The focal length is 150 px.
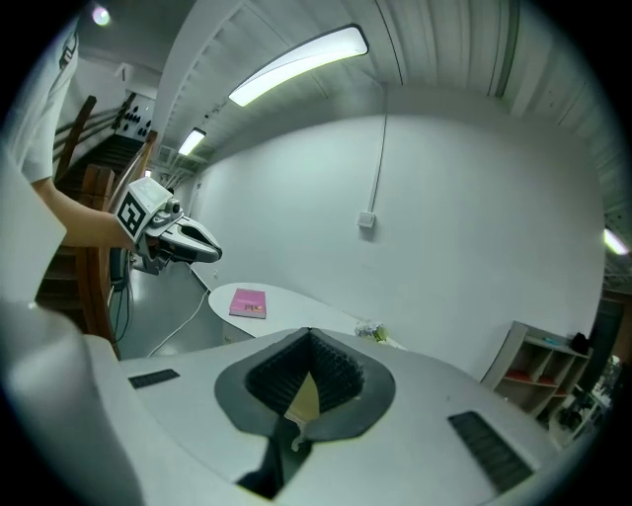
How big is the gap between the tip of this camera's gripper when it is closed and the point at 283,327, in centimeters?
56.3

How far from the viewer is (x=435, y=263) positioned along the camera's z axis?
0.64 m

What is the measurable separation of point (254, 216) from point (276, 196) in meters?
0.33

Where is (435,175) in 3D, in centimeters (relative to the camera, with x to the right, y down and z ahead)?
(67.9, -43.3, 64.3)

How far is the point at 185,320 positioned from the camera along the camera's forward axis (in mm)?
1235

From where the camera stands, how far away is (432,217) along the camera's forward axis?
2.166ft

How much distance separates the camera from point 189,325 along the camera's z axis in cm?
120.4

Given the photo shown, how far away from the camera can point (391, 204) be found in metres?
0.78

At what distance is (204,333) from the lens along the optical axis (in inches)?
47.88

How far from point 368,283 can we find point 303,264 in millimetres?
463

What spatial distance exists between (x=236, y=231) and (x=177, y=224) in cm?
147.0

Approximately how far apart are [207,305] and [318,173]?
2.05m

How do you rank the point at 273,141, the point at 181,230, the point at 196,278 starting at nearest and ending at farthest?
the point at 181,230 → the point at 273,141 → the point at 196,278

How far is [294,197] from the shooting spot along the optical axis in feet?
3.71

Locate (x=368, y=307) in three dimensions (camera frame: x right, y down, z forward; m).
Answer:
(0.313, 0.320, 0.808)

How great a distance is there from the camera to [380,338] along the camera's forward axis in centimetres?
56.4

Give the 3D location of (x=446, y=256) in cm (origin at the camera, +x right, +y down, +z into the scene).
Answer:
(67.2, 2.0, 61.4)

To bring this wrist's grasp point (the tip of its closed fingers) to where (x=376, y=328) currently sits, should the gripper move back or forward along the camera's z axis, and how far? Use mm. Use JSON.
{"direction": "forward", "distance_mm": 482}

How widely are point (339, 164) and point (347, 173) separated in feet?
0.34

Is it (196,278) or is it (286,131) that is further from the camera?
(196,278)

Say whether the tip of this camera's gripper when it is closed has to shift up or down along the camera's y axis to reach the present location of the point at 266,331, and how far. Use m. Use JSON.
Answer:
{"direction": "down", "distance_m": 0.256}

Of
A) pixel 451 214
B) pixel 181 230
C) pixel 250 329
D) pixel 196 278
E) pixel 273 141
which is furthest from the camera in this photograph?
pixel 196 278

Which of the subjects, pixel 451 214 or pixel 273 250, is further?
pixel 273 250

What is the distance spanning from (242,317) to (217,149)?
3.29 m

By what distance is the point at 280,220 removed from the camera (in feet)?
3.90

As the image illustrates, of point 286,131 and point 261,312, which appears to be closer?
point 261,312

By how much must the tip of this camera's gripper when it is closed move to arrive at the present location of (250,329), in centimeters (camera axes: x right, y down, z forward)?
(-24.0, 24.2, 40.3)
